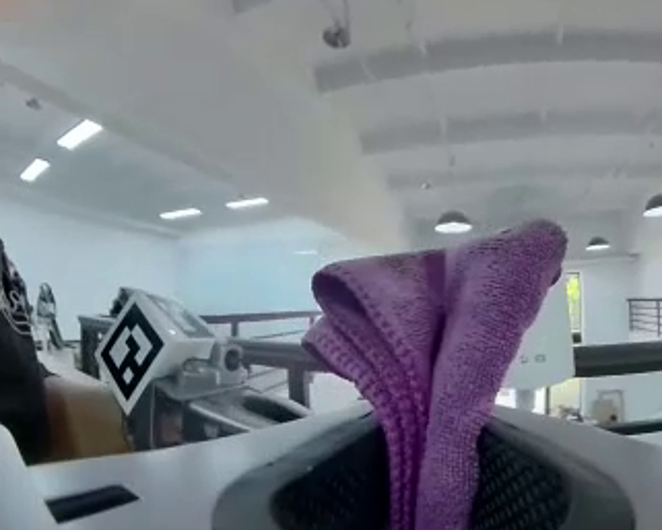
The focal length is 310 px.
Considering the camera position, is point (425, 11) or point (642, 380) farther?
point (642, 380)

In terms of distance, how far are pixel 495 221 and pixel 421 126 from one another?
3752mm

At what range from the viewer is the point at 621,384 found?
224.90 inches

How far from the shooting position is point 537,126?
385.4 cm

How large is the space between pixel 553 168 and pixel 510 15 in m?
3.555

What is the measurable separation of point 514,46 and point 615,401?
29.561ft

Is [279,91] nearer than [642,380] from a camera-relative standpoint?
Yes

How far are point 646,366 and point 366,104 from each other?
4568mm

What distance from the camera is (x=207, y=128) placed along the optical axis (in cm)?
274.6

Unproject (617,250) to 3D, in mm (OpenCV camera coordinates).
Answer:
(6910, -320, 5527)

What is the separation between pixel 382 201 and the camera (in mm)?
6256

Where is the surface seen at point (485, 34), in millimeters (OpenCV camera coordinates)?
(1527, -2589, 2649)

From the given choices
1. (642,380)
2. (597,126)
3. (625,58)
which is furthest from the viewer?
(642,380)

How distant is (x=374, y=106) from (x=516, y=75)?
2.052 m

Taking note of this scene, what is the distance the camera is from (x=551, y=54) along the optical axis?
2.491 m

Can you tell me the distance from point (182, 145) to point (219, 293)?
5.056 meters

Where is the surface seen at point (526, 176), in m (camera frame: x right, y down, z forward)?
(3.751, -1.786, 5.149)

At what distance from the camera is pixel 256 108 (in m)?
3.226

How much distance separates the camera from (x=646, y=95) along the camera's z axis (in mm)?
2505

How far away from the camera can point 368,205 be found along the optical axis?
5.744 metres

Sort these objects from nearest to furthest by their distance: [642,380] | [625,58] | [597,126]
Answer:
[625,58] < [597,126] < [642,380]

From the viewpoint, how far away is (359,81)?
3666mm

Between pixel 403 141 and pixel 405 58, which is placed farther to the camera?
pixel 403 141
